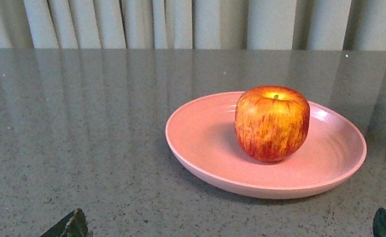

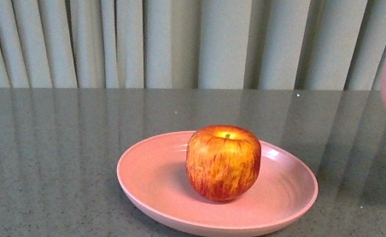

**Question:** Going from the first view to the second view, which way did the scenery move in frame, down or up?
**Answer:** down

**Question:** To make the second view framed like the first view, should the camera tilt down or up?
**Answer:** down

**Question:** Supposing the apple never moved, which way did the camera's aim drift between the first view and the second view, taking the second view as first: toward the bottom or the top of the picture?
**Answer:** the bottom

